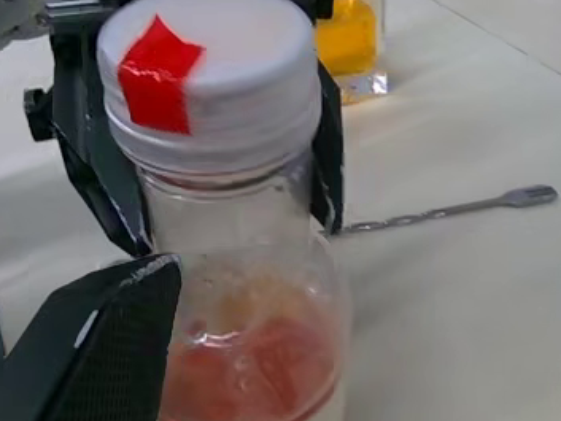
Input: is the spot at x=247, y=107 more distant from the lens than the spot at x=468, y=251
Output: no
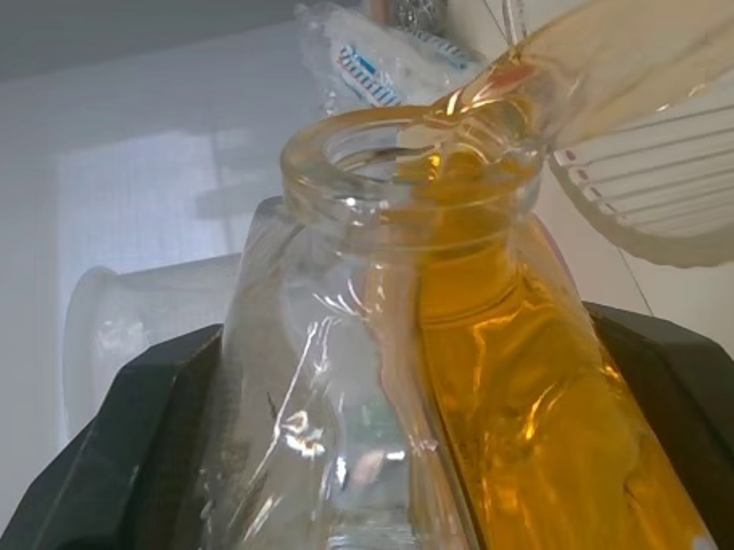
Input: is the spot at x=71, y=322 more distant from the lens than the spot at x=414, y=60
Output: no
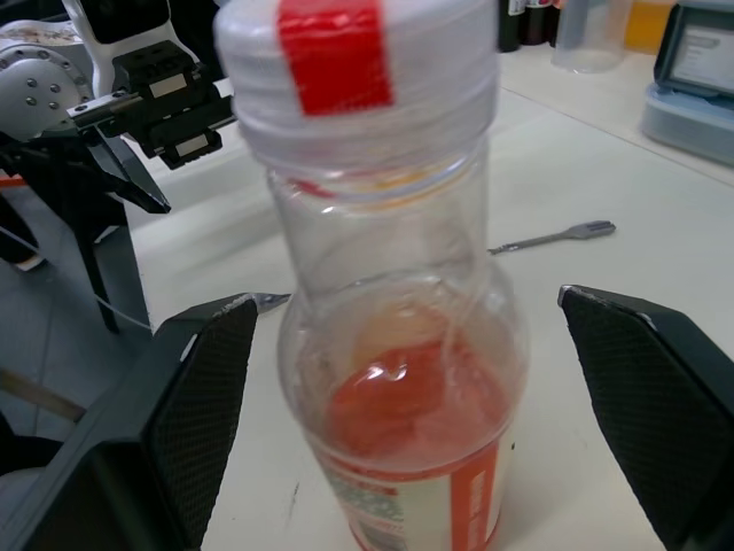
Input: is the spot at x=696, y=85 more distant from the lens than the spot at x=357, y=467
Output: yes
